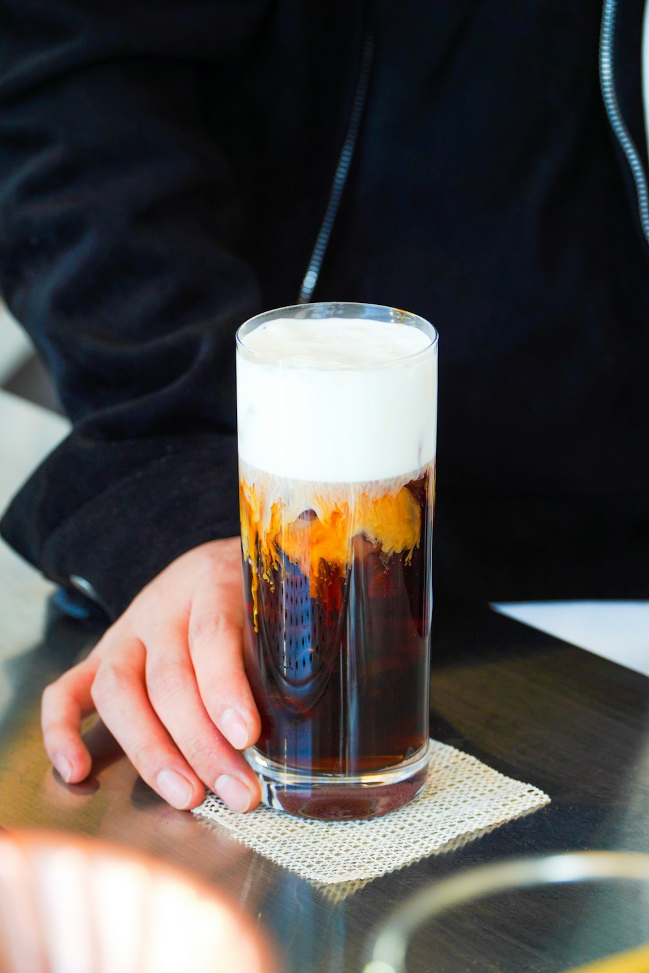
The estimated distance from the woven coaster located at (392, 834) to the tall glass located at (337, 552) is 90 millimeters.
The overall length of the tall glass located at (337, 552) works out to 151 millimeters.
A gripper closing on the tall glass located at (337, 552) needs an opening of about 55 millimeters.
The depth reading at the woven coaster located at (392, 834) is 467 millimeters.
